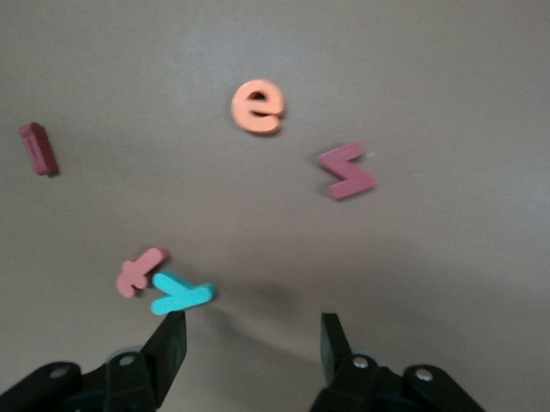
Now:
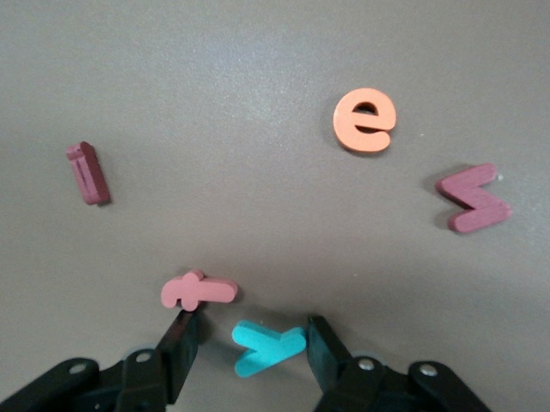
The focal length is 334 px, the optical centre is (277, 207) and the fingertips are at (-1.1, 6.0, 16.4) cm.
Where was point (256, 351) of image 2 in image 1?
[171, 295]
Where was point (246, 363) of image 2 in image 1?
[163, 306]
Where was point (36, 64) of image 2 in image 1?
out of view
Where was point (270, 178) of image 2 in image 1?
[187, 155]
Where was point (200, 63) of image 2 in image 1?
[130, 58]
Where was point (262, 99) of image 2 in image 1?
[179, 88]
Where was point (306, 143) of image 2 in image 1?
[214, 126]
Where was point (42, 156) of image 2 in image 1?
[0, 134]
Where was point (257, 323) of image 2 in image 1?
[175, 273]
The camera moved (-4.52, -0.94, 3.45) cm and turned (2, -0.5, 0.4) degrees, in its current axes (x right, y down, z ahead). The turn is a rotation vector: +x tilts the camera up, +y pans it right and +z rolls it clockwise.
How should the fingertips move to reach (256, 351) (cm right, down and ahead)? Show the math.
Same point in image 1: (171, 295)
Lens distortion: small
Without the rotation = (171, 295) rotated by (-2, 0.5, -0.4) degrees = (174, 308)
Disparity in x = 174 - 256 = -82 px
Pixels from centre = 174 - 277 = -103 px
Depth = (focal length * move right - pixels from centre * move ahead) / disparity = (334 * (-4.52) - (-103) * 3.45) / (-82) = (-1509.68 - (-355.35)) / (-82) = -1154.33 / (-82) = 14.1 cm
Right of the camera = (x - centre x) * depth / focal length = (256 - 277) * 14.1 / 334 = -0.9 cm
Down from the camera = (y - centre y) * depth / focal length = (351 - 207) * 14.1 / 334 = 6.1 cm
From the fingertips = (right, down, depth) - fingertips = (-0.9, 6.1, 14.1) - (-1.1, 6.0, 16.4) = (0.2, 0.1, -2.3) cm
Between the fingers? yes
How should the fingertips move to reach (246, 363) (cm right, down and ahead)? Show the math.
Same point in image 1: (163, 306)
Lens distortion: small
Without the rotation = (163, 306) rotated by (-2, 0.5, -0.4) degrees = (166, 319)
Disparity in x = 166 - 246 = -80 px
Pixels from centre = 166 - 277 = -111 px
Depth = (focal length * move right - pixels from centre * move ahead) / disparity = (334 * (-4.52) - (-111) * 3.45) / (-80) = (-1509.68 - (-382.95)) / (-80) = -1126.73 / (-80) = 14.1 cm
Right of the camera = (x - centre x) * depth / focal length = (246 - 277) * 14.1 / 334 = -1.3 cm
Down from the camera = (y - centre y) * depth / focal length = (363 - 207) * 14.1 / 334 = 6.6 cm
From the fingertips = (right, down, depth) - fingertips = (-1.3, 6.6, 14.1) - (-1.1, 6.0, 16.4) = (-0.2, 0.6, -2.3) cm
Between the fingers? yes
